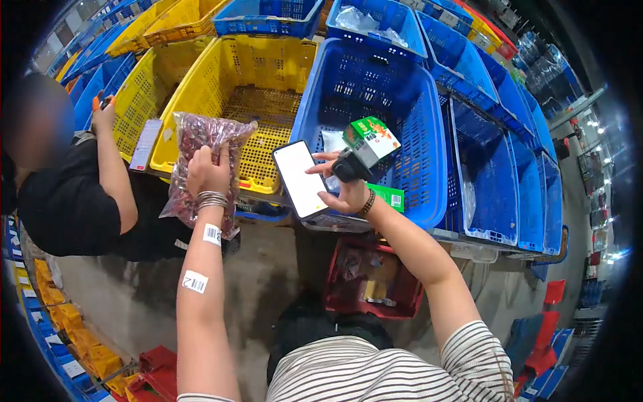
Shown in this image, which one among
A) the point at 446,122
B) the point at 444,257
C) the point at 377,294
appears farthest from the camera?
the point at 377,294

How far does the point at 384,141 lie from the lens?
0.69m

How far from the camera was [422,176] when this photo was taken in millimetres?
569

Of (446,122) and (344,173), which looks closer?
(344,173)

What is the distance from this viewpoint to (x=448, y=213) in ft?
1.88

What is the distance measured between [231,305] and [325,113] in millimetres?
1333

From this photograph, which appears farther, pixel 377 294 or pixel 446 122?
pixel 377 294

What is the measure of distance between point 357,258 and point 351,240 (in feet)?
0.45

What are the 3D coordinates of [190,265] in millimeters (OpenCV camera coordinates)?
(-193, 106, 271)

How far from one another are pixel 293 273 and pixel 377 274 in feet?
1.83

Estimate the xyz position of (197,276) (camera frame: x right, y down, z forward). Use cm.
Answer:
(-17.4, 11.8, 25.9)

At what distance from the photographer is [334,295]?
1.28m

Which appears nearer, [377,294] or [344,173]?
[344,173]

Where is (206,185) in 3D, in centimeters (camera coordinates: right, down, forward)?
(-19.8, -2.3, 34.6)

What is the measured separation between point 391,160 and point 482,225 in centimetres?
52.8

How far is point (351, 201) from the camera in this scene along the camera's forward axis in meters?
0.35

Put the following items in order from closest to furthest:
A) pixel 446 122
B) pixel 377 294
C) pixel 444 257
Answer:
pixel 444 257 → pixel 446 122 → pixel 377 294

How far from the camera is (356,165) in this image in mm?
322

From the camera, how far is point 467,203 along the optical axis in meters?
0.79

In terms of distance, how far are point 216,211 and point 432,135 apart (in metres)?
0.61

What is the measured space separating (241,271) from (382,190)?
1112 mm

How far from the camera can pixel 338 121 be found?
2.648 feet

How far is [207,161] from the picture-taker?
0.34 m
